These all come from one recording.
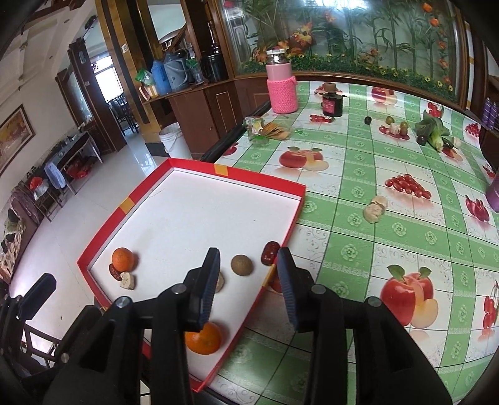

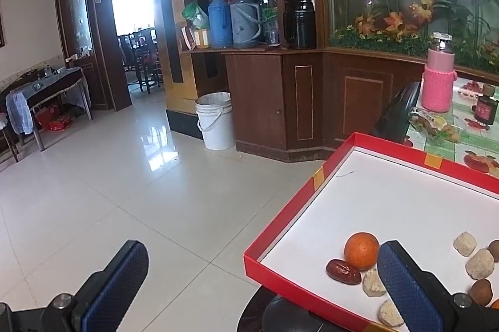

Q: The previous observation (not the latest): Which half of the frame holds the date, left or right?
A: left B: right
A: A
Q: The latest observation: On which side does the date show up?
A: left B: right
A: B
